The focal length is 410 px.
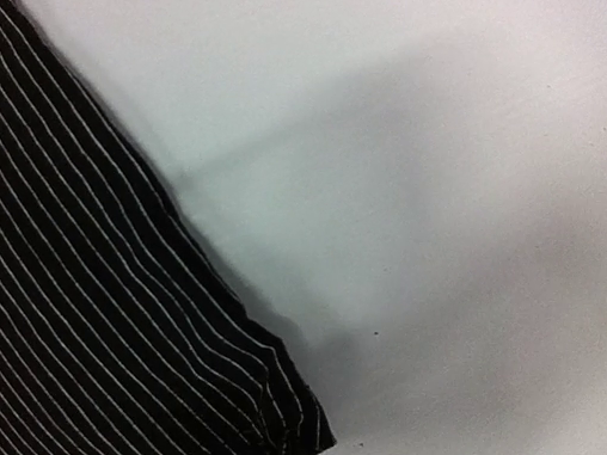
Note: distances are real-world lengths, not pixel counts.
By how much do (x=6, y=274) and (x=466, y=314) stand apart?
0.435ft

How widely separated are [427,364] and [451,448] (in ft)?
0.094

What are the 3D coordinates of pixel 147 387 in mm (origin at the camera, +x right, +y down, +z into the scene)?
(-41, 43, 98)

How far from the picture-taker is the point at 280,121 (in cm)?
11.0

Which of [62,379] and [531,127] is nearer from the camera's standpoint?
[62,379]

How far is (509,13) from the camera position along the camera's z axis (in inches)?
4.73

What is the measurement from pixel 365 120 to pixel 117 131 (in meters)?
0.069

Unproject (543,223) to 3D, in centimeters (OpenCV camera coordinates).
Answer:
(7.4, -0.2, 11.3)

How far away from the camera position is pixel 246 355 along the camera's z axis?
0.101 metres

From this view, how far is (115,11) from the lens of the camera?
0.110 m

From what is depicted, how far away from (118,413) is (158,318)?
0.099 feet

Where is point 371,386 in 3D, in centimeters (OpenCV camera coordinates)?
(1.9, 4.3, 10.4)

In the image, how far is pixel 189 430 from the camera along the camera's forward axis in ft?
0.321

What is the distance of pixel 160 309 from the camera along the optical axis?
10.1 cm

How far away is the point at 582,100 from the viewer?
0.390 feet

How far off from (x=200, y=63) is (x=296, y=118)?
0.033m

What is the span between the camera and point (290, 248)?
106mm

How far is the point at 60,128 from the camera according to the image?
0.335 feet

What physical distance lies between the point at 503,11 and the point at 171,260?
0.136 meters
